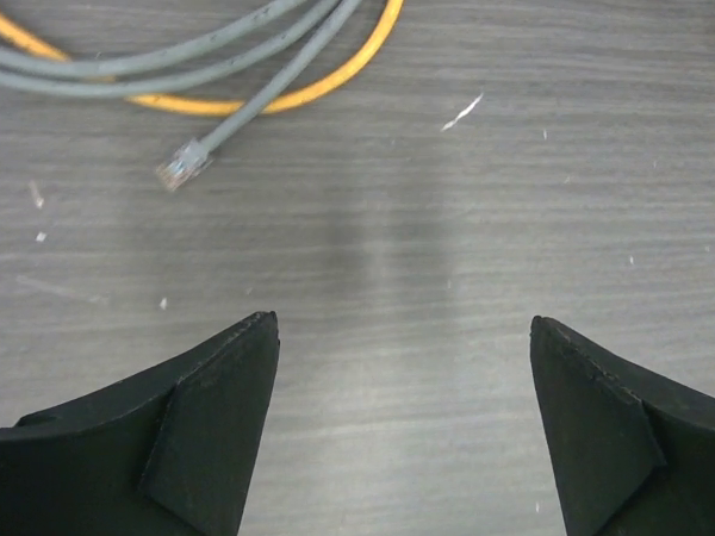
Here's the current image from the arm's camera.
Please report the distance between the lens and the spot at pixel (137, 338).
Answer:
approximately 0.235 meters
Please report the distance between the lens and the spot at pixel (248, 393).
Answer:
approximately 0.128 meters
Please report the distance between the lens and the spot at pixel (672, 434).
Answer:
approximately 0.065 meters
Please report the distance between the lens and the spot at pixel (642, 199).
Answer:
approximately 0.245 meters
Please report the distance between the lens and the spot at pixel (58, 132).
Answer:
approximately 0.225 meters
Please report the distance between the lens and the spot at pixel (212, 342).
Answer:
approximately 0.123 meters
